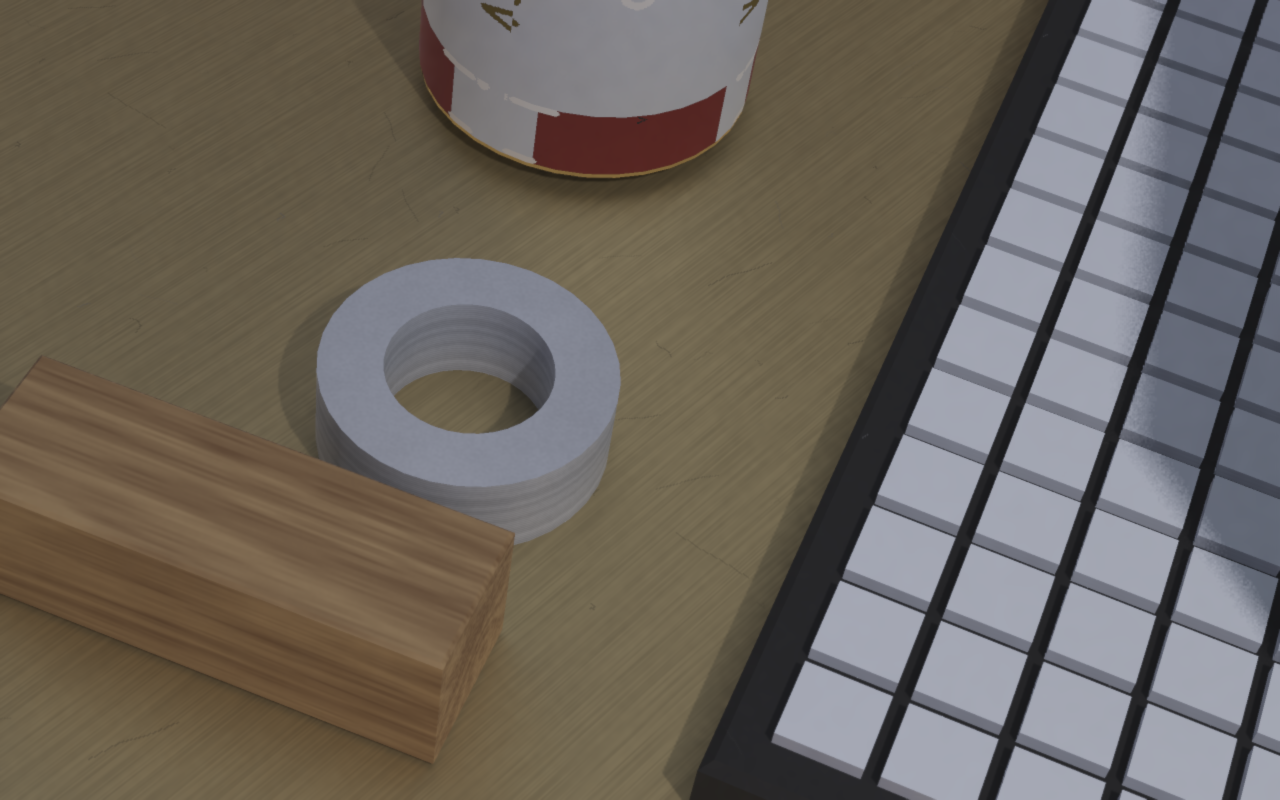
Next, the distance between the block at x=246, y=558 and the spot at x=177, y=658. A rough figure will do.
30 mm
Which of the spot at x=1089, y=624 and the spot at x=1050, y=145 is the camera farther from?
the spot at x=1050, y=145
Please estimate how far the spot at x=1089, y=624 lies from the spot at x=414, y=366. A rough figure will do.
137 mm
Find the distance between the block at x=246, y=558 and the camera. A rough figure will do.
359 mm
